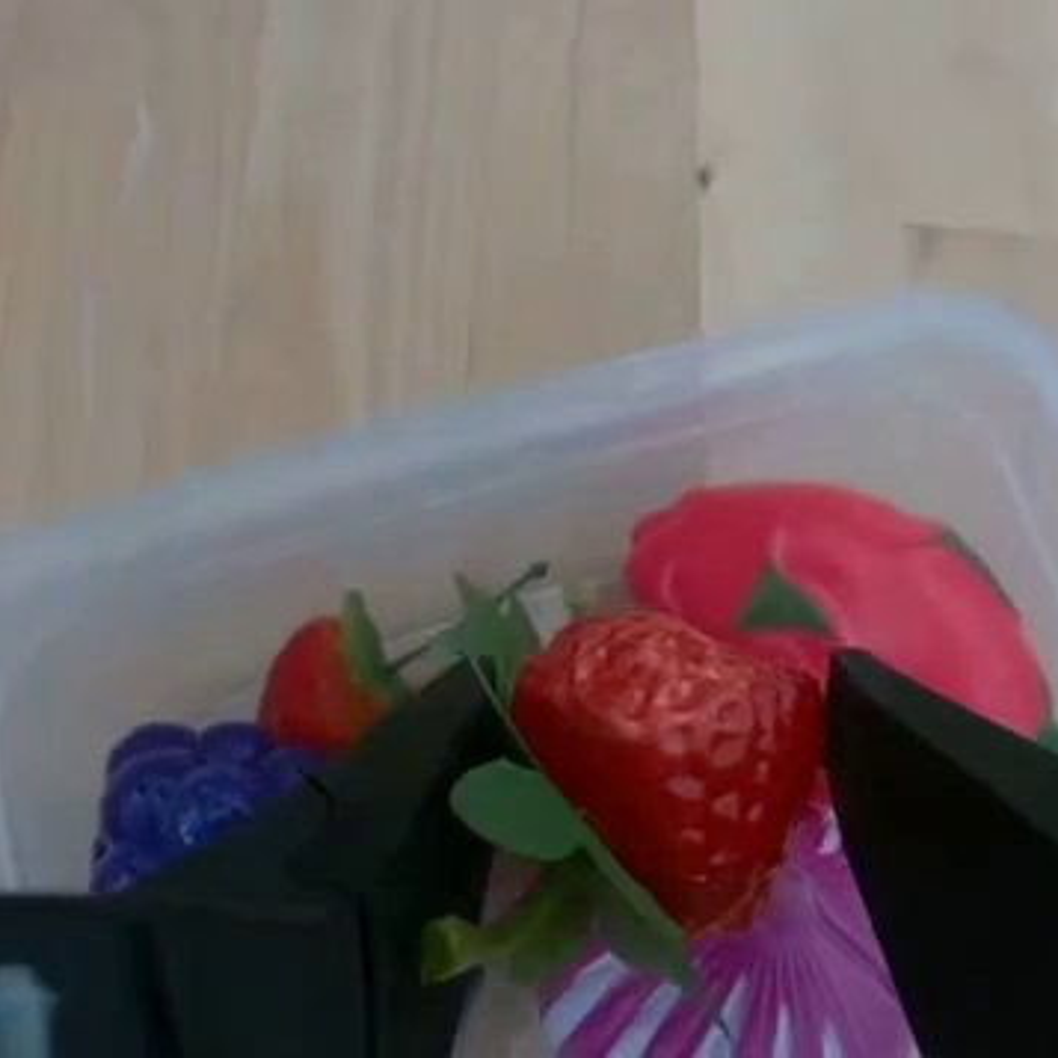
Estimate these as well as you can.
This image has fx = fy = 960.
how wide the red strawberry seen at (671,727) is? approx. 2.9 centimeters
